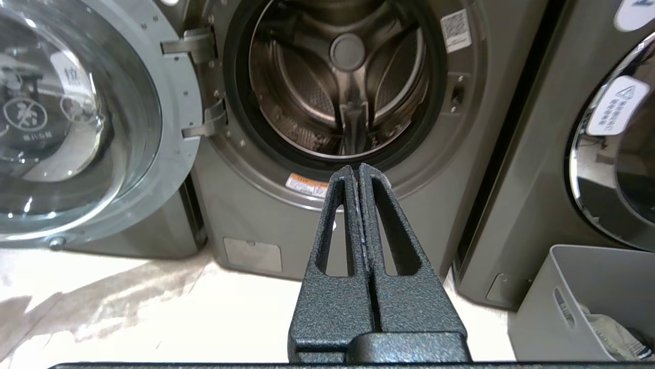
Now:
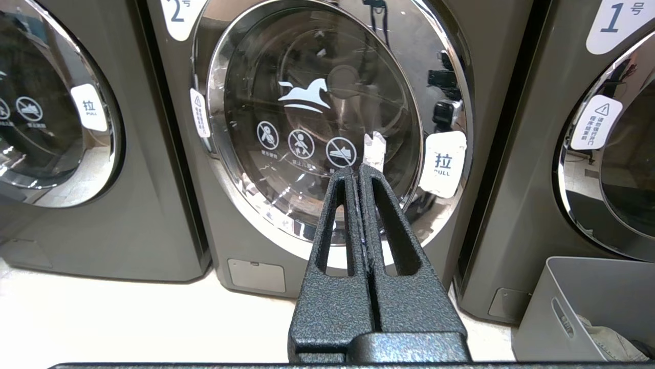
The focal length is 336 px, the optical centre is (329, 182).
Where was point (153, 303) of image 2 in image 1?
[148, 280]
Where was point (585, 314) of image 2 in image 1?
[584, 302]
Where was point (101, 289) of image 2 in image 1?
[94, 264]
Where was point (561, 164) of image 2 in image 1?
[574, 149]
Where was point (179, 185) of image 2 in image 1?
hidden
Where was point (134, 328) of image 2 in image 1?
[128, 305]
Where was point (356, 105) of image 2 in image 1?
[360, 79]
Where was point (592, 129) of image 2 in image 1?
[612, 113]
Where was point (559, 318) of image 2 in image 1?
[559, 305]
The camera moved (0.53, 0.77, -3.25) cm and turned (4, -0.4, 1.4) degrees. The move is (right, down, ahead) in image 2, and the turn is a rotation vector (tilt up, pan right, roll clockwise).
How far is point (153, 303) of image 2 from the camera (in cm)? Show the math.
In image 1: (148, 280)
Lens distortion: small
With the camera's turn undone = (148, 280) rotated by (-4, 0.4, -1.4) degrees = (150, 310)
Disparity in y = 310 - 303 = 7 px, too small to triangulate
Estimated depth ~ 100.1 cm
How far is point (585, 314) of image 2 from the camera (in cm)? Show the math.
In image 1: (584, 302)
Lens distortion: small
With the camera's turn undone = (584, 302) rotated by (-4, 0.4, -1.4) degrees = (598, 323)
Disparity in x = 598 - 585 = 13 px
Pixels from centre = 598 - 329 = 269 px
Depth = (focal length * move right - pixels from centre * move ahead) / disparity = (336 * 0.53 - 269 * (-3.25)) / 13 = (178.08 - (-874.25)) / 13 = 1052.33 / 13 = 80.9 cm
